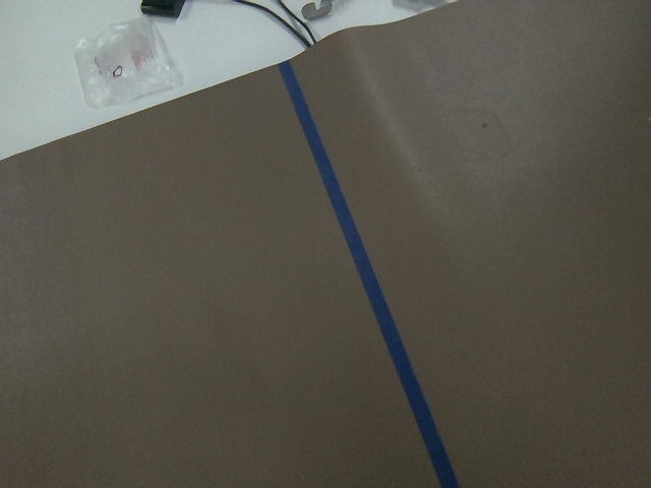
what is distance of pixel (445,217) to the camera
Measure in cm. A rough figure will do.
About 33 cm.
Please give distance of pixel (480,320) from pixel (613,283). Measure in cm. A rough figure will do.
I'd say 9 cm.
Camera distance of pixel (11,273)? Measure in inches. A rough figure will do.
Approximately 14 in.
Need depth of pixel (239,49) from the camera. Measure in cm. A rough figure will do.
Close to 53 cm.
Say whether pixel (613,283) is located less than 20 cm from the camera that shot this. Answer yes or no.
no
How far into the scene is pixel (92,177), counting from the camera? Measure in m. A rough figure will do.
I'd say 0.37 m.
